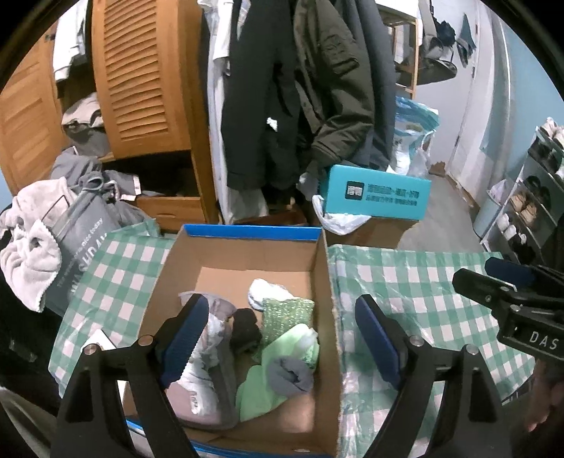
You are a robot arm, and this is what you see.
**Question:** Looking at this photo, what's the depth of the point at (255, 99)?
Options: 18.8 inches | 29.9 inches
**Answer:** 18.8 inches

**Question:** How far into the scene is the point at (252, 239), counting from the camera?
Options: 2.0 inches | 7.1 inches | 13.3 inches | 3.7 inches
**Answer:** 13.3 inches

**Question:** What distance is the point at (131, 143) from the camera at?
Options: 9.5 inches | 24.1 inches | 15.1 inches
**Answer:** 24.1 inches

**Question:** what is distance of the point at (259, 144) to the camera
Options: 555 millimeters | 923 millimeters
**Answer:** 555 millimeters

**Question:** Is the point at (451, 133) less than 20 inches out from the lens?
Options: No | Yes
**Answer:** No

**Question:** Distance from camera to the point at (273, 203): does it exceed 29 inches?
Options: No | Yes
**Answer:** Yes

